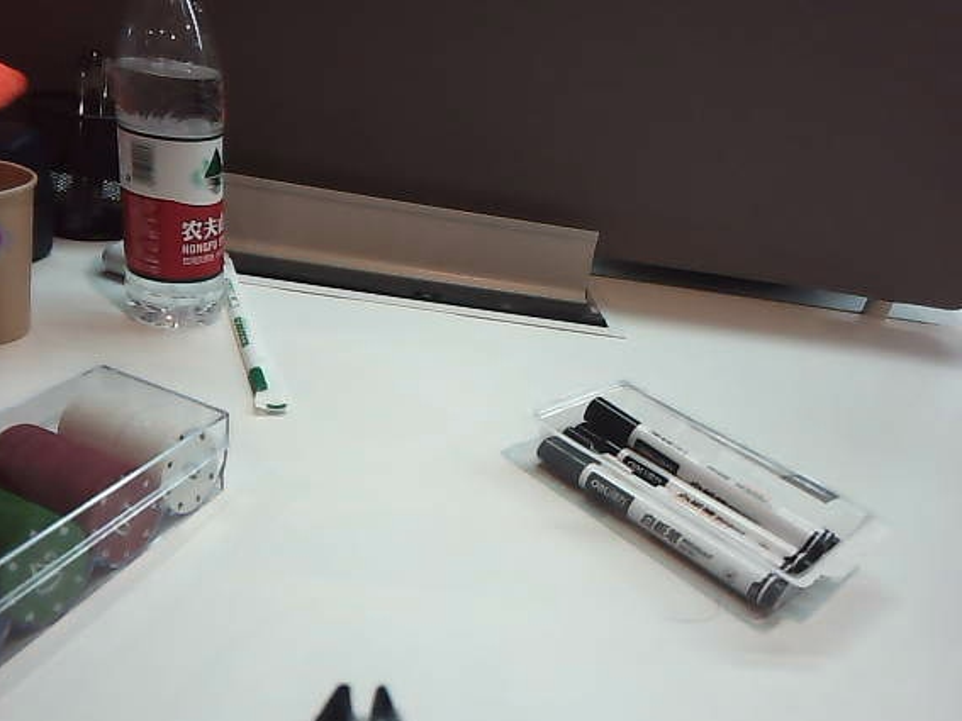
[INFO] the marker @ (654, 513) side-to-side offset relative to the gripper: 11.7 centimetres to the right
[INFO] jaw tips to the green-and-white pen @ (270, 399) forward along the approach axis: 32.4 centimetres
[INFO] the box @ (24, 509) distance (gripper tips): 23.4 centimetres
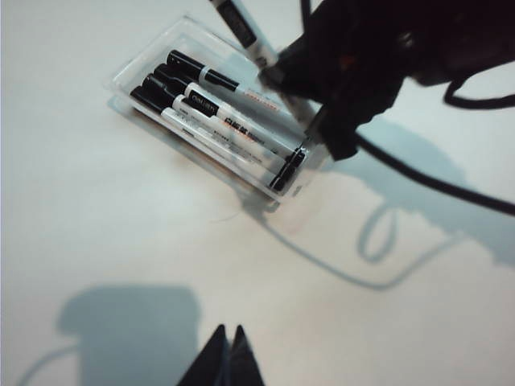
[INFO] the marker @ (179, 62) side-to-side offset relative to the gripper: 6.1 centimetres to the left
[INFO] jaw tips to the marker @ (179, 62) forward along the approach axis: 24.3 centimetres
